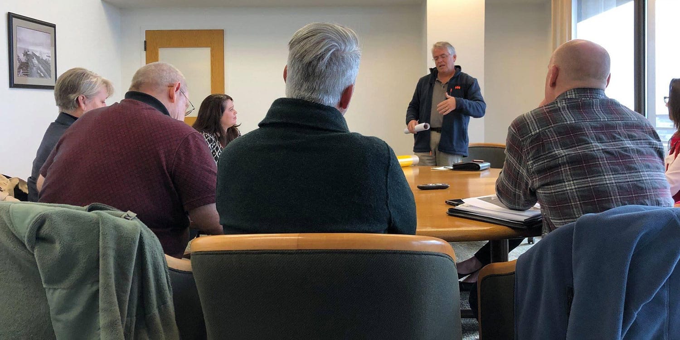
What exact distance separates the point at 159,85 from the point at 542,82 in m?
5.48

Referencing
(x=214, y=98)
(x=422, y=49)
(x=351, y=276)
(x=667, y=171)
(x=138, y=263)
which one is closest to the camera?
(x=351, y=276)

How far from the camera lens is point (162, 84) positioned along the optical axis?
1900mm

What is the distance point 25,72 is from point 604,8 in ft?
17.5

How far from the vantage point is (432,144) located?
4.45 m

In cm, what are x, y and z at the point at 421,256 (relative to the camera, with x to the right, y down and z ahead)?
(14, 14, 86)

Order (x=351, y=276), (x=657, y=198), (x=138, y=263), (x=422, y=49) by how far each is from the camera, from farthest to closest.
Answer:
(x=422, y=49) → (x=657, y=198) → (x=138, y=263) → (x=351, y=276)

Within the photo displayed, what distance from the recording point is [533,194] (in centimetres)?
151

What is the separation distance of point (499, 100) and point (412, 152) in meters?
1.23

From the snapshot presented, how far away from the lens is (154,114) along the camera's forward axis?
168cm

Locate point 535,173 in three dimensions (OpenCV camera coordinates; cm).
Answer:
(55, 1, 146)

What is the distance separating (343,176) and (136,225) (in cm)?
43

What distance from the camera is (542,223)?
1499 millimetres

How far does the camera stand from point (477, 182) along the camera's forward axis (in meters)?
2.36

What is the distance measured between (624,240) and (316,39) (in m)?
0.77

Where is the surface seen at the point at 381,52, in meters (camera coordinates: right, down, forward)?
(0.51, -1.46, 6.41)

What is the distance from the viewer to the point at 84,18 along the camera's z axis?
218 inches

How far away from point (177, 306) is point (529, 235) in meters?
0.97

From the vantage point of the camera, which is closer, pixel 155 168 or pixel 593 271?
pixel 593 271

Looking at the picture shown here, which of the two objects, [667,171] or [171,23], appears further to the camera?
[171,23]

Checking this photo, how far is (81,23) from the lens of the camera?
216 inches

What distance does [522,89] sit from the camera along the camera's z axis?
6.34 meters

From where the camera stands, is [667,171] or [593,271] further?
[667,171]
